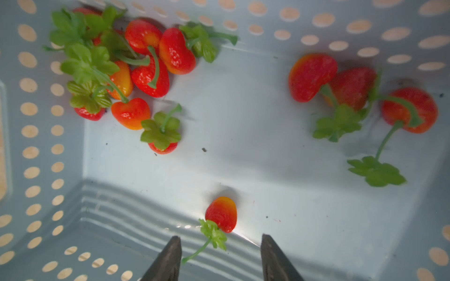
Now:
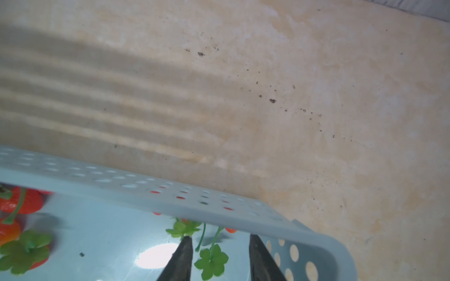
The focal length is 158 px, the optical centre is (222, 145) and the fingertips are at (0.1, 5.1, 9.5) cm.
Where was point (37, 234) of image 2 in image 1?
[167, 117]
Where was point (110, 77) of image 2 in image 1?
out of view
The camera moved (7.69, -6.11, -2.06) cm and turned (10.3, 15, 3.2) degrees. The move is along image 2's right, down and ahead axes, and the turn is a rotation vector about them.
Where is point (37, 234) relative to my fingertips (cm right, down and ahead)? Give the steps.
Same point in image 1: (167, 117)
Lens distortion: small, but non-square pixels can throw off triangulation
Depth by eye ~ 12.9 cm
Right of the camera ~ -15.2 cm
Down from the camera ~ 6.7 cm
From the fingertips = (right, down, depth) - fingertips = (-15.2, 6.7, 12.9) - (0.1, 5.1, 9.5) = (-15.3, 1.6, 3.4) cm
Between the fingers? no
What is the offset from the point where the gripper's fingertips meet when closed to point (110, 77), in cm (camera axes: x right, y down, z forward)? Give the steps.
Same point in image 1: out of view, so can't triangulate
Depth by eye ~ 14.3 cm
Right of the camera ~ -10.2 cm
Down from the camera ~ -5.8 cm
From the fingertips = (right, down, depth) - fingertips = (-10.2, -5.8, 14.3) - (0.1, 5.1, 9.5) = (-10.3, -10.9, 4.8) cm
Between the fingers? no
